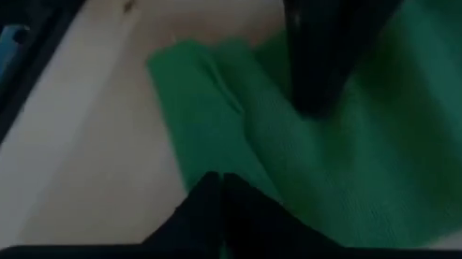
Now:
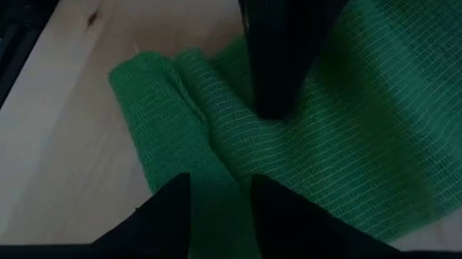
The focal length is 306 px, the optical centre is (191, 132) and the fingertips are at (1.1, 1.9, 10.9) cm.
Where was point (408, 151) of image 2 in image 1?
[447, 153]
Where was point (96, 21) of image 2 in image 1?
[132, 8]
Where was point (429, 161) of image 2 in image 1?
out of view
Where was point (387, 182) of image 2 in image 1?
[427, 184]
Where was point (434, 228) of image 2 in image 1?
out of view
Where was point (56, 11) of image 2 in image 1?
out of view
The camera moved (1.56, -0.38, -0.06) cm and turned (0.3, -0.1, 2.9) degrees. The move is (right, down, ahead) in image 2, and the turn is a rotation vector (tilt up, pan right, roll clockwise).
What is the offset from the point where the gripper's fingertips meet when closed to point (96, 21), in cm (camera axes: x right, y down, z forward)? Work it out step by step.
In image 1: (132, 8)
Lens distortion: small
With the camera's turn undone = (132, 8) rotated by (-0.3, 0.1, -2.9) degrees = (127, 13)
Parallax in x = 127 - 96 = 31 px
Pixels from centre = 127 - 191 = -64 px
Depth = (focal length * move right - pixels from centre * move ahead) / parallax = (306 * 1.56 - (-64) * (-0.06)) / 31 = (477.36 - 3.84) / 31 = 473.52 / 31 = 15.3 cm
Right of the camera = (x - centre x) * depth / focal length = (96 - 191) * 15.3 / 306 = -4.8 cm
Down from the camera = (y - centre y) * depth / focal length = (21 - 132) * 15.3 / 306 = -5.6 cm
From the fingertips = (right, down, depth) - fingertips = (-4.8, -5.6, 15.3) - (1.1, 1.9, 10.9) = (-5.9, -7.5, 4.4) cm
Would the fingertips close on that exact spot? no
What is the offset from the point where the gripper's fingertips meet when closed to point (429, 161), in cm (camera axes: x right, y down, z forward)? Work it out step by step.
In image 1: out of view, so can't triangulate
Depth ~ 10.5 cm
Right of the camera = (x - centre x) * depth / focal length = (429 - 191) * 10.5 / 306 = 8.2 cm
Down from the camera = (y - centre y) * depth / focal length = (161 - 132) * 10.5 / 306 = 1.0 cm
From the fingertips = (right, down, depth) - fingertips = (8.2, 1.0, 10.5) - (1.1, 1.9, 10.9) = (7.1, -0.9, -0.4) cm
Would the fingertips close on that exact spot? no
